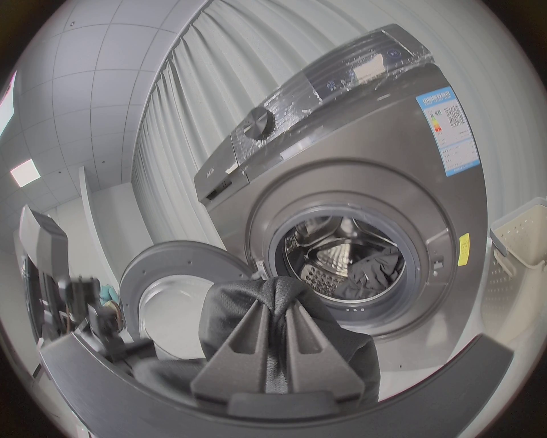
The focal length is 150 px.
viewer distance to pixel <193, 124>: 104.9 cm
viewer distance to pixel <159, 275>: 30.0 cm
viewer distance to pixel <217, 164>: 33.7 cm
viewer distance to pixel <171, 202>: 165.7 cm
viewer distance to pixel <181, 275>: 31.7 cm
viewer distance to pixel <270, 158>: 25.5 cm
